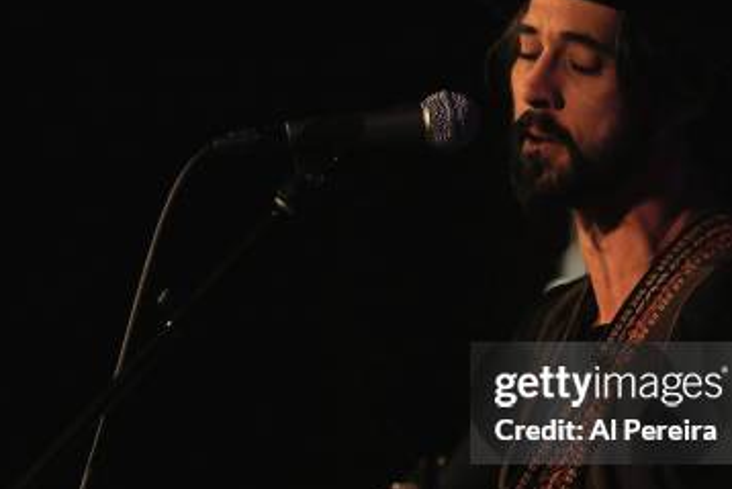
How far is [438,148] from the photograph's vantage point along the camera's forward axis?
4.78 m

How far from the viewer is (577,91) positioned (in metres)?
5.51

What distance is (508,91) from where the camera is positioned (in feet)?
22.0

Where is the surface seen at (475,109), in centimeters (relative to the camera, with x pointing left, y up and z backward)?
(-18, 22, -487)

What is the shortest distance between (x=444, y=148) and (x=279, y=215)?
313 millimetres

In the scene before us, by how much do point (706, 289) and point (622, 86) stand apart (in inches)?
20.3

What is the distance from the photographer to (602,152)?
18.0 ft

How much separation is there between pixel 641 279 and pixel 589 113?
1.05ft

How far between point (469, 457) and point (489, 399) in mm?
146

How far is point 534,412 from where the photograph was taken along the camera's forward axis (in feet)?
18.9

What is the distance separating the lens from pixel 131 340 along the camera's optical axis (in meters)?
4.70

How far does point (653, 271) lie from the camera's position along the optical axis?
5.45 metres

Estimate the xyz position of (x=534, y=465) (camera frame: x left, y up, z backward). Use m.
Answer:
(-0.31, -0.41, -5.51)

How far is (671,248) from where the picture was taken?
17.8 ft

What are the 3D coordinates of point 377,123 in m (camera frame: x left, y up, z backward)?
(-0.02, 0.20, -4.81)

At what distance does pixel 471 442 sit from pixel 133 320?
5.17 feet

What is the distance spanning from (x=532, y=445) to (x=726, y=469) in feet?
2.84

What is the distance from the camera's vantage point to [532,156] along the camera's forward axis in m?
5.58
